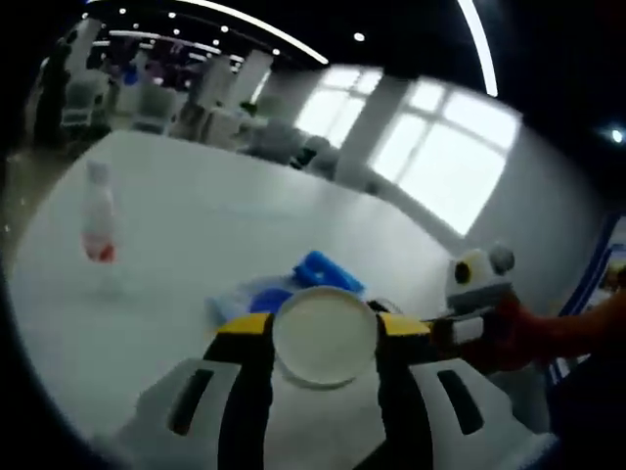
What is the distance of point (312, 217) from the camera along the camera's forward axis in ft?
2.381

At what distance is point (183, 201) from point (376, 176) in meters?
2.653

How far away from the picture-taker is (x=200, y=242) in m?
0.346

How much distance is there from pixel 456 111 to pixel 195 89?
123.13 inches

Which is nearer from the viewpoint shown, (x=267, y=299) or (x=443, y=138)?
(x=267, y=299)

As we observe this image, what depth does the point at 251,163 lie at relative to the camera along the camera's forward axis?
94.7 cm

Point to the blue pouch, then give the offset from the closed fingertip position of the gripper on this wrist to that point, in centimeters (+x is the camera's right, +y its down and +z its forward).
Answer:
(323,272), offset (0.6, 3.1, 26.9)

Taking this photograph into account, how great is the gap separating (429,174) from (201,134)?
9.869 feet

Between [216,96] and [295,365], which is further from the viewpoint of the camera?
[216,96]

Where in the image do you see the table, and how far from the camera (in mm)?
[215,215], 442 mm

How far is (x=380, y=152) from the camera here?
2721 millimetres

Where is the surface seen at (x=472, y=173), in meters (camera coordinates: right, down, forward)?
(1.710, -0.631, 1.830)

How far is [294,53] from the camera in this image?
12.168 feet

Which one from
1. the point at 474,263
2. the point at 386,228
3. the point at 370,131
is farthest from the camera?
the point at 370,131

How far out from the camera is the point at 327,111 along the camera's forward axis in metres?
3.503

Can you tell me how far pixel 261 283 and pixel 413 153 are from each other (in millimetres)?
2639

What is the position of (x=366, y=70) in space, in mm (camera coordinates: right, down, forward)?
(806, -2839, 2869)

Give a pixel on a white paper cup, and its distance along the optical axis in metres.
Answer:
[326, 336], 0.088 metres

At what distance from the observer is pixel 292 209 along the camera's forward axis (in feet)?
2.306

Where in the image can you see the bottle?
(96, 220)

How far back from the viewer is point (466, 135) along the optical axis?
6.062ft
